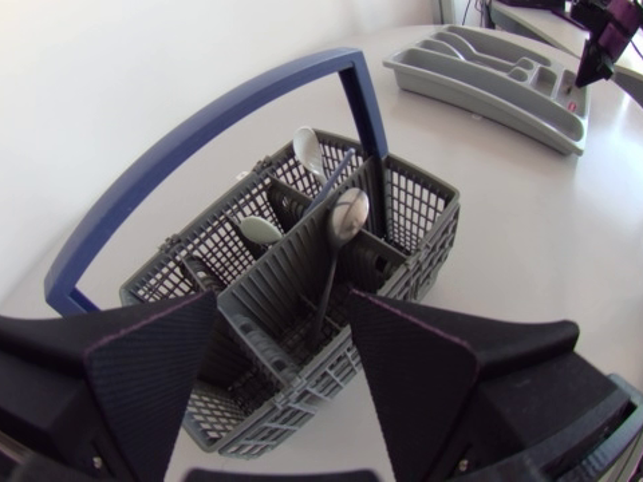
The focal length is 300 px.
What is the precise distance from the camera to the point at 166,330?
2.55 inches

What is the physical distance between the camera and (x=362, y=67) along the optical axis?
0.153 m

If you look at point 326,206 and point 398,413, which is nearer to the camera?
point 398,413

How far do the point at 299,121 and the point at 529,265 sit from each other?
413 millimetres

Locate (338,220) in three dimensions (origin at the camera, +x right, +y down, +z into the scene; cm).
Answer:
(1.1, -1.4, 20.1)

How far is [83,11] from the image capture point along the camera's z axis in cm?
29.8

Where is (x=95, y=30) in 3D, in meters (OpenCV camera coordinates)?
(-0.403, -0.387, 0.338)

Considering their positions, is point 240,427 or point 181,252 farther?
point 181,252

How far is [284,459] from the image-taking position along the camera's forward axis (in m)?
0.209

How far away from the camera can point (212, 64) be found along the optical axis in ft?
1.810

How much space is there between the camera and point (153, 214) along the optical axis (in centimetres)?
43.1

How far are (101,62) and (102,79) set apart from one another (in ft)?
0.119

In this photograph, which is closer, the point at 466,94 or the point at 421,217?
the point at 421,217

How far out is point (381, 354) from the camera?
0.277 feet

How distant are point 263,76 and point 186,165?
420 mm

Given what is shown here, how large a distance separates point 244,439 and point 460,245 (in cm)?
26.1

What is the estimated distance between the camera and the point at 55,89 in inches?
13.45
